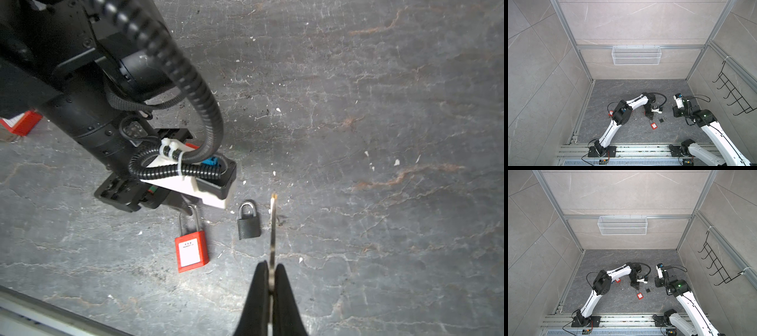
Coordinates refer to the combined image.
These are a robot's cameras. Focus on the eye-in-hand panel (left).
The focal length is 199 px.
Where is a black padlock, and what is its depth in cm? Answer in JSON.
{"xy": [248, 224], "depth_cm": 29.6}
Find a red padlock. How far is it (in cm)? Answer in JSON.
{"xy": [191, 252], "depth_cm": 28.5}
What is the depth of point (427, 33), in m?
0.363
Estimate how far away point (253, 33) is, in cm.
38.6
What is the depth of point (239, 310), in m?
0.283
